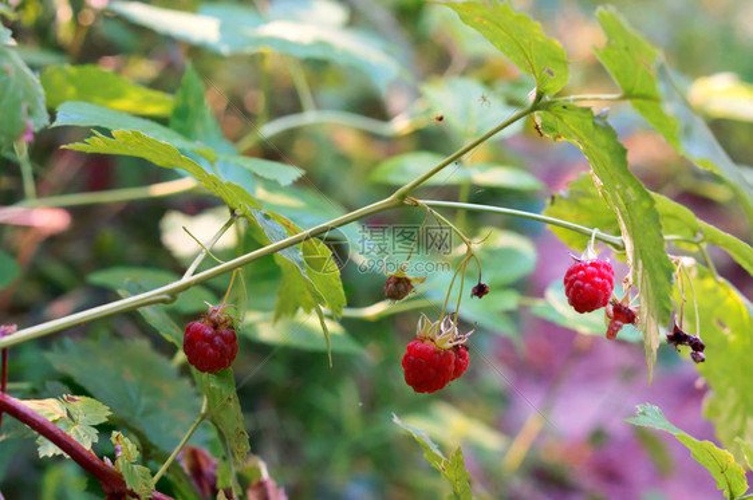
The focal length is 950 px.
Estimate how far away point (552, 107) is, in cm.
24.0
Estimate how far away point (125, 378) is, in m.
0.31
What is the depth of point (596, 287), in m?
0.25
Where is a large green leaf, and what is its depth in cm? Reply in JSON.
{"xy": [249, 208], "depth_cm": 24.7}
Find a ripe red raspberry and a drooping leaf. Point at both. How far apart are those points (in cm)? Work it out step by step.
Ripe red raspberry: pixel (429, 366), depth ≈ 25.8 cm
Drooping leaf: pixel (625, 211), depth ≈ 23.6 cm
Gap in the image plane ≈ 6.3 cm
Depth gap = 25.8 - 23.6 = 2.2 cm
Distance = √(gap in the image plane² + depth gap²) = √(6.3² + 2.2²) = 6.7 cm
